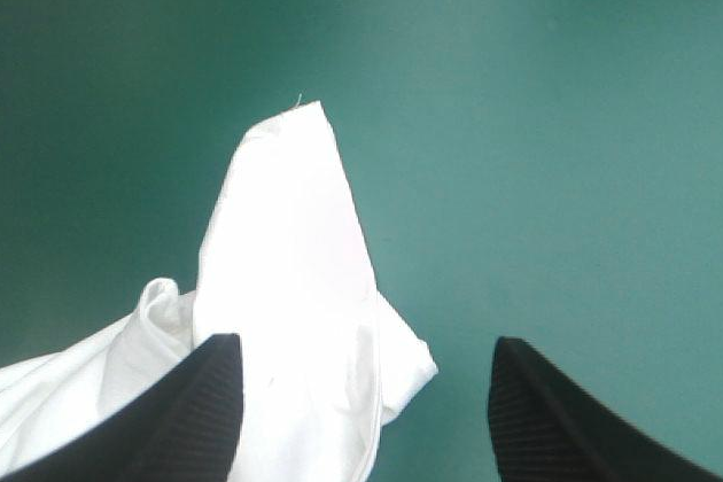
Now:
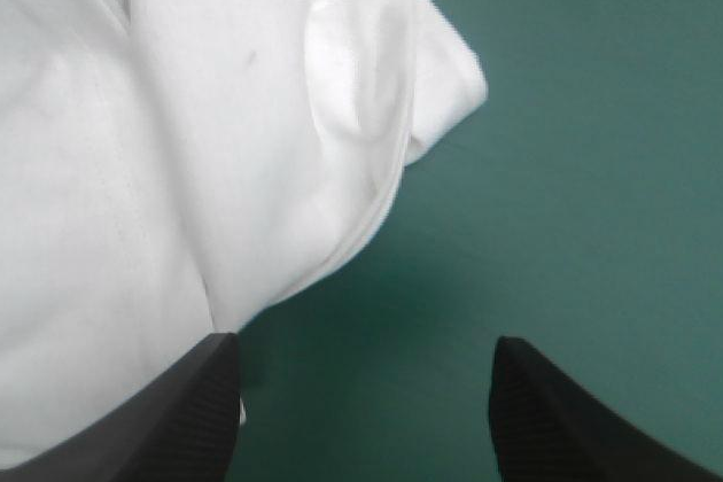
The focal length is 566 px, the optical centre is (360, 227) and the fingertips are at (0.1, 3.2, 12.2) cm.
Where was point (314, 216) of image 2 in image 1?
[320, 476]
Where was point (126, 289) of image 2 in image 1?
out of view
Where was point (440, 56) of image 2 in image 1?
[401, 348]
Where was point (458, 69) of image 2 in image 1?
[414, 357]
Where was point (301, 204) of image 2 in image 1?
[310, 470]
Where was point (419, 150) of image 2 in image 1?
[391, 415]
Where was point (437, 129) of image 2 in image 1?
[403, 398]
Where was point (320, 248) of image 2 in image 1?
out of view
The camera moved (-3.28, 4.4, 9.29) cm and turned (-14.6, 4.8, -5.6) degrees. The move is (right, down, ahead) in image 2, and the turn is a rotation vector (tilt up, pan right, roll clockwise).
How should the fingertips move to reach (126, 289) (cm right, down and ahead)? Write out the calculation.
In image 1: out of view, so can't triangulate
Depth by eye ≈ 18.4 cm
Right of the camera = (x - centre x) × depth / focal length = (126 - 360) × 18.4 / 566 = -7.6 cm
Down from the camera = (y - centre y) × depth / focal length = (289 - 227) × 18.4 / 566 = 2.0 cm
Offset = (right, down, depth) - fingertips = (-7.6, 2.0, 18.4) - (0.1, 3.2, 12.2) = (-7.7, -1.2, 6.2) cm
Is that point where the fingertips would close? no
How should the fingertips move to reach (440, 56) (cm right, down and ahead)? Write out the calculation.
In image 1: (401, 348)
Lens distortion: small
Corrected for the turn = (401, 348) rotated by (14.6, -4.8, 5.6) degrees = (348, 203)
Disparity in y = 203 - 56 = 147 px
Pixels from centre = 203 - 227 = -24 px
Depth = (focal length × move down - pixels from centre × move ahead) / disparity = (566 × 4.4 - (-24) × 9.29) / 147 = (2490.4 - (-222.96)) / 147 = 2713.36 / 147 = 18.5 cm
Right of the camera = (x - centre x) × depth / focal length = (440 - 360) × 18.5 / 566 = 2.6 cm
Down from the camera = (y - centre y) × depth / focal length = (56 - 227) × 18.5 / 566 = -5.6 cm
Offset = (right, down, depth) - fingertips = (2.6, -5.6, 18.5) - (0.1, 3.2, 12.2) = (2.5, -8.8, 6.3) cm
Is that point where the fingertips would close? no
